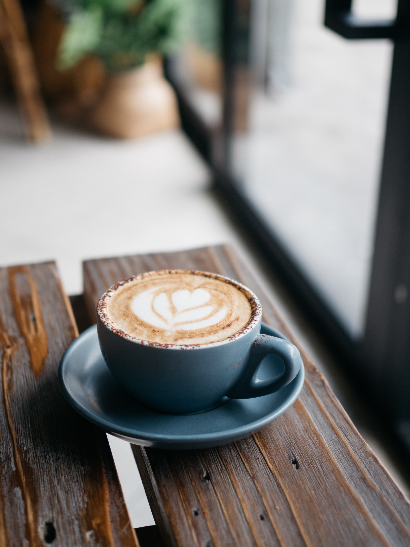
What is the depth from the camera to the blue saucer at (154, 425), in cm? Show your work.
Edges: (60, 364), (295, 401)
Real span across the line of sight ≈ 19.4 cm
Span in pixels = sqrt((295 - 60)^2 + (401 - 364)^2) = 238 px
Focal length ≈ 610 px
Distance = focal length * real span / span in pixels = 610 * 19.4 / 238 = 49.7 cm
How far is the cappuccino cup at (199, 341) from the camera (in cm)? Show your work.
Edges: (100, 348), (298, 349)
Real span across the line of sight ≈ 15.8 cm
Span in pixels = sqrt((298 - 100)^2 + (349 - 348)^2) = 198 px
Distance = focal length * real span / span in pixels = 610 * 15.8 / 198 = 48.7 cm
